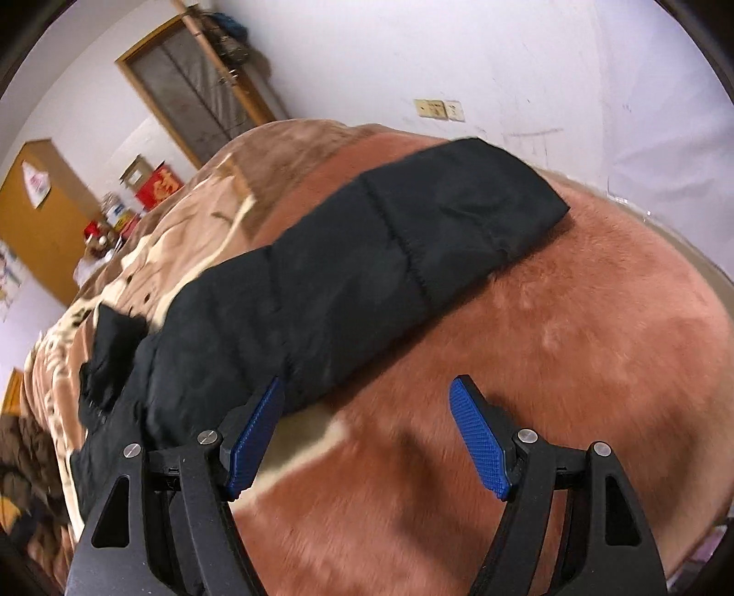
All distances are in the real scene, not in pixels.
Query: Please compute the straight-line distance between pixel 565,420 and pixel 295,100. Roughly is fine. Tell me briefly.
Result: Looks like 257cm.
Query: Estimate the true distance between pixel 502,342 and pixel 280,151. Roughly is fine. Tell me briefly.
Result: Around 51cm.
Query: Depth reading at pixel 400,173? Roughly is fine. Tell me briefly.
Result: About 19cm.
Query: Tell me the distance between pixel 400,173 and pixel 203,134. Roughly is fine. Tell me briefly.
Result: Straight line: 307cm.
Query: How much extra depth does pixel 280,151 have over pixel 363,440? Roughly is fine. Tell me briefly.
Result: 30cm more distance.
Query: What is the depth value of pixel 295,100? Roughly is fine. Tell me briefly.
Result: Pixel 295,100 sits about 182cm away.
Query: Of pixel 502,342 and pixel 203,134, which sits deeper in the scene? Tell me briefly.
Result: It would be pixel 203,134.
